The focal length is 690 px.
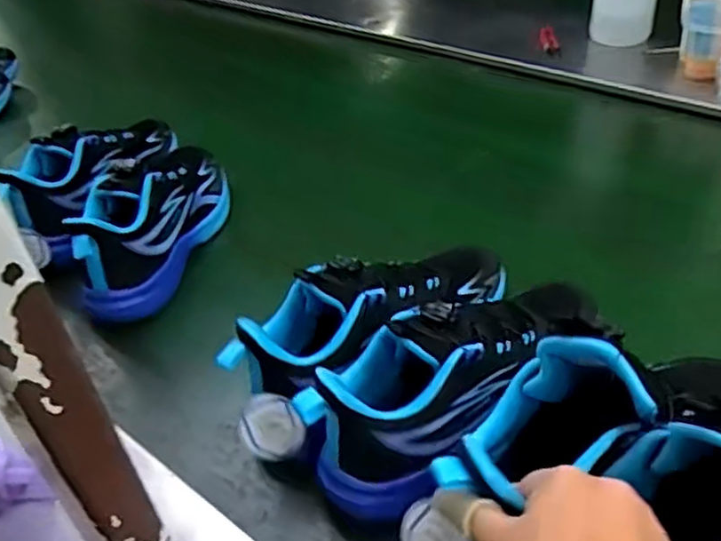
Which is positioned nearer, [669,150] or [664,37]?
[669,150]

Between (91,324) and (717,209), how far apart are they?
2.507 ft

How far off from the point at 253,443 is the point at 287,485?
0.169 feet

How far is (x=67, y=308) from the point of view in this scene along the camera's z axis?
28.24 inches

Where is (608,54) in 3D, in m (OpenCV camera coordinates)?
(0.401, -0.349, 1.118)

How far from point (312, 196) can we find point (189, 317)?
0.913ft

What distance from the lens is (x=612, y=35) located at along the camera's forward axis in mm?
1103

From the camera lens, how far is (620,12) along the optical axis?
1088 mm

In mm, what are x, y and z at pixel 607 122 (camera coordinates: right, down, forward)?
(348, -209, 973)

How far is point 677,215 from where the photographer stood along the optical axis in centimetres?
88.2

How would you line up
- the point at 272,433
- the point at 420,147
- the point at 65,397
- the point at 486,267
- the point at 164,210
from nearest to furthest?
the point at 65,397 < the point at 272,433 < the point at 486,267 < the point at 164,210 < the point at 420,147

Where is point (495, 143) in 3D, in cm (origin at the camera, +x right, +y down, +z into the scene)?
(19.3, -18.2, 99.2)

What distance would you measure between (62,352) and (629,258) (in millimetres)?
787

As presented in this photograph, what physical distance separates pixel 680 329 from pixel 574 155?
279 millimetres

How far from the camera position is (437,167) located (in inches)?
38.68

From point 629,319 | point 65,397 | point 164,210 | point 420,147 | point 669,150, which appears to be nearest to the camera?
point 65,397

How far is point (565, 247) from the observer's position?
864 mm

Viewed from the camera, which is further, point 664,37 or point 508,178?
point 664,37

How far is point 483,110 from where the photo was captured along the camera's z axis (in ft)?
3.439

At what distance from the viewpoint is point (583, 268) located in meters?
0.847

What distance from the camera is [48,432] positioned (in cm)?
19.5

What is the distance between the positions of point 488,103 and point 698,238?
1.199 feet
